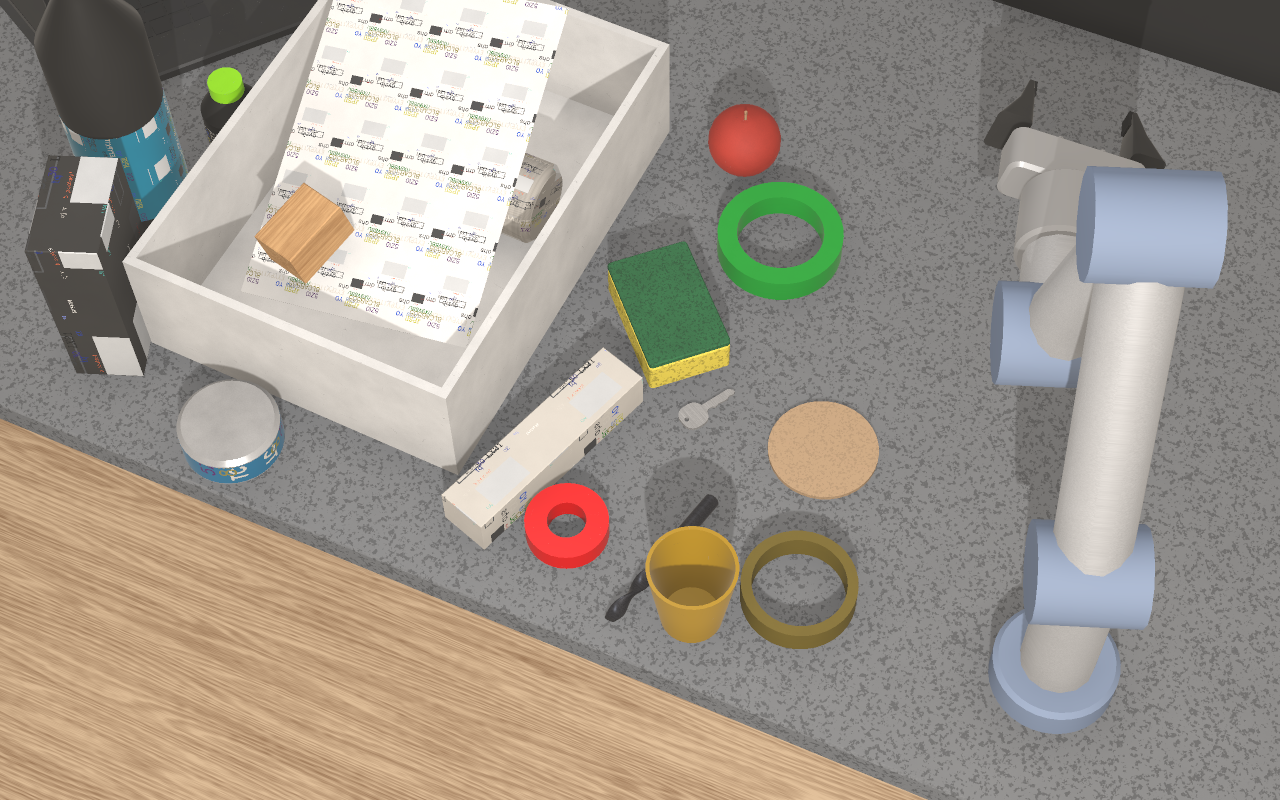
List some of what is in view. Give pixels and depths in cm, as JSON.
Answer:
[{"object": "block", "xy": [304, 233], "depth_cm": 179.2}, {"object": "coaster", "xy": [823, 450], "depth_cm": 182.1}]

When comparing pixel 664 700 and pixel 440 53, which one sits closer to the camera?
pixel 440 53

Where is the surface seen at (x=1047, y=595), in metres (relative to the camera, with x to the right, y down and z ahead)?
(0.284, 0.136, 1.533)

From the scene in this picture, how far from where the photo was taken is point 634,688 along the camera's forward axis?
2.550 metres

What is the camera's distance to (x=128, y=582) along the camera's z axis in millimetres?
2628

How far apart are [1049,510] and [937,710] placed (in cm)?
20.4

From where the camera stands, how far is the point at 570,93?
6.602 feet

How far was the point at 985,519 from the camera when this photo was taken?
1.790 m

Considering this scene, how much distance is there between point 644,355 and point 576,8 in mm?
419

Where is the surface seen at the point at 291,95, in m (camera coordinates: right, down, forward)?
(-0.307, -0.268, 1.936)

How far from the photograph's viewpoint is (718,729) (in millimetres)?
2522

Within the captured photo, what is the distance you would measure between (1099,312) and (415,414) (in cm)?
59.2

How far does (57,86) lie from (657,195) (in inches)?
20.78

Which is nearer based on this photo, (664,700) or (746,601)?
(746,601)

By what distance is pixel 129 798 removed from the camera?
8.154 ft

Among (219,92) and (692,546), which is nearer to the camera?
(692,546)

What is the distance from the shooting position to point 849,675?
5.639 ft

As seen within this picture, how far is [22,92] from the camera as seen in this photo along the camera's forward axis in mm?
2035
